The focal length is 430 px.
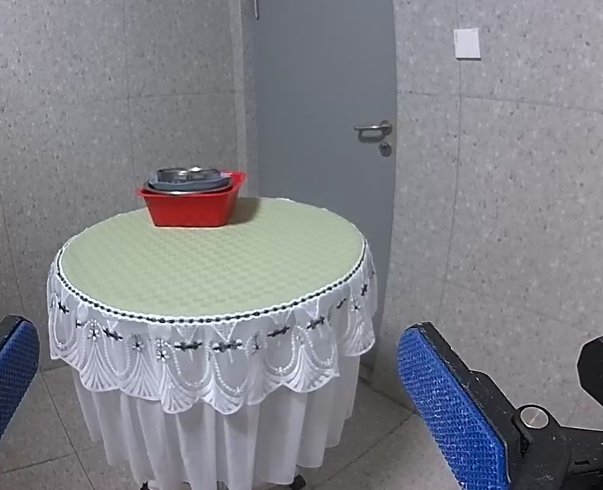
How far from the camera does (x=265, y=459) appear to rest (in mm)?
815

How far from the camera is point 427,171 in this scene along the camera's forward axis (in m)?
1.59

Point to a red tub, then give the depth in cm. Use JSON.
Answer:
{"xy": [192, 201], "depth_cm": 100.5}

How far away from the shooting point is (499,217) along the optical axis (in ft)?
4.66

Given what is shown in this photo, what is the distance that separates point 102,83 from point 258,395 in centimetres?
167.0

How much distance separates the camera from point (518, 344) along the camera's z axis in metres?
1.46

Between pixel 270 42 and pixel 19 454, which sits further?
pixel 270 42

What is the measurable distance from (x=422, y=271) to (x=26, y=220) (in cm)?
172.1

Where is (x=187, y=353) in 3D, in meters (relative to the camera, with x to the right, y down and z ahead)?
(-0.169, 0.170, 0.639)

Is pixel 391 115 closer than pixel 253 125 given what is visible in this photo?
Yes

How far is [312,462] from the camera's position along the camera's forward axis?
0.90 meters

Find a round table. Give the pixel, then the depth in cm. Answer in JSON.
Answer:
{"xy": [215, 263], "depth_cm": 84.3}

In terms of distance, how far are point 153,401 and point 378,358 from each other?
4.872 feet

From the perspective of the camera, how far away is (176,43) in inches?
76.76

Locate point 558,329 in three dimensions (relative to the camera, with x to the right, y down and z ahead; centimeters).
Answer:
(92.3, 31.6, 132.9)

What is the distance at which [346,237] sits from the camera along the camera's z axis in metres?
0.98

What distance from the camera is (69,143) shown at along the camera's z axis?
5.620 feet

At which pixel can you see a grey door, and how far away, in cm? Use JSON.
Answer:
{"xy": [319, 75], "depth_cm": 189.1}

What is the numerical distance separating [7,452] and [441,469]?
5.789 ft
